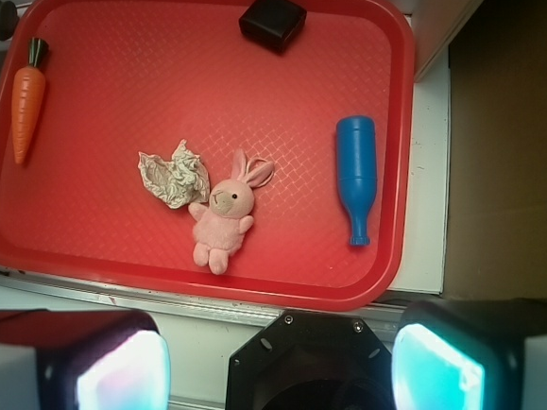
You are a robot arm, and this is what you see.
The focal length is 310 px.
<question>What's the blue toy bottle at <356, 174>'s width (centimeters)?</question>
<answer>roughly 3.2 centimeters</answer>
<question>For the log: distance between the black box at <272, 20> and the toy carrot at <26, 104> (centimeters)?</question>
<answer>roughly 25.0 centimeters</answer>
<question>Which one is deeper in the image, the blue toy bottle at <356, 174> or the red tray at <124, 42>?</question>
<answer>the red tray</answer>
